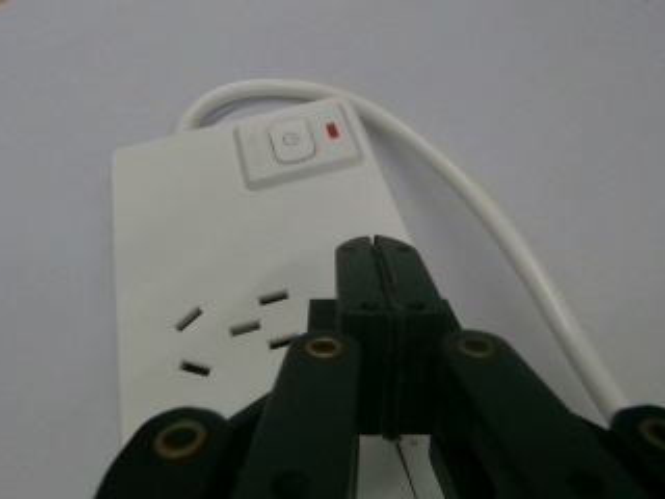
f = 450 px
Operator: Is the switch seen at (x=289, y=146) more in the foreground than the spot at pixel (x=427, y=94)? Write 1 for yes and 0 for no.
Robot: 1
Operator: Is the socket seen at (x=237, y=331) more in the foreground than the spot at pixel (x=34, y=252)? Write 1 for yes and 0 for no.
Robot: 1
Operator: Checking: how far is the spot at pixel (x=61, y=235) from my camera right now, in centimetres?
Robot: 16.4 centimetres
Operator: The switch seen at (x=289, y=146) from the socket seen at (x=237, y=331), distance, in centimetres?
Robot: 6.3 centimetres
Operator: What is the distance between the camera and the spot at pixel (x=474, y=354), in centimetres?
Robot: 7.1 centimetres
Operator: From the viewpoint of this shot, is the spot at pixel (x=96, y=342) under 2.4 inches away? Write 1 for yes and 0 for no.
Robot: 0
